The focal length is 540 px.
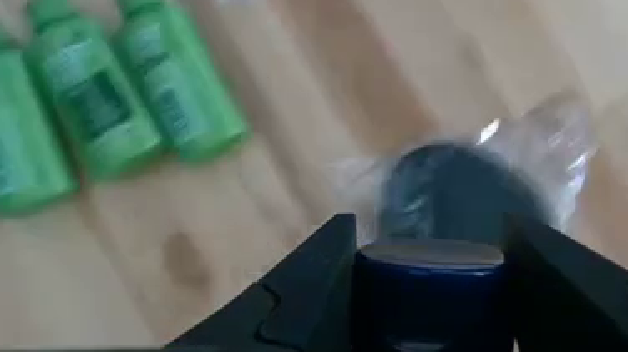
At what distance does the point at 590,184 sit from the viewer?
11.35 inches

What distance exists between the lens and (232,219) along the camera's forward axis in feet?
0.959

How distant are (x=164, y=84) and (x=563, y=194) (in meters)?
0.219

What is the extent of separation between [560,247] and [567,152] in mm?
233

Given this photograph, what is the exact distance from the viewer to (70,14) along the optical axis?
285 millimetres

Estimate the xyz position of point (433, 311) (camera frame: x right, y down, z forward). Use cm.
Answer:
(1.9, 2.1, 8.5)

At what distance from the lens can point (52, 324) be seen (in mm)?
290

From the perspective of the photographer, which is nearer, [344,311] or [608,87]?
[344,311]

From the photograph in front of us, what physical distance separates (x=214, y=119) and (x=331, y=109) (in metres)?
0.062

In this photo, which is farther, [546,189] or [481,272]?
[546,189]

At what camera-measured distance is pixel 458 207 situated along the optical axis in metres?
0.276

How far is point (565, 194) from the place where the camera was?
0.288 meters

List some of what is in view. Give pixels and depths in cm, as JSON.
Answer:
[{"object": "round case", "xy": [445, 191], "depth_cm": 27.8}, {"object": "dark tube", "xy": [428, 314], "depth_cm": 8.5}]

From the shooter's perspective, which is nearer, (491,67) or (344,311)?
(344,311)

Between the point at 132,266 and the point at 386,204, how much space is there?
0.132 meters

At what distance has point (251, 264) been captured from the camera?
0.951 ft

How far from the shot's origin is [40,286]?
0.958 ft

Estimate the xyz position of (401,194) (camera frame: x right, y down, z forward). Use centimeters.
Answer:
(4.6, 0.9, 28.1)
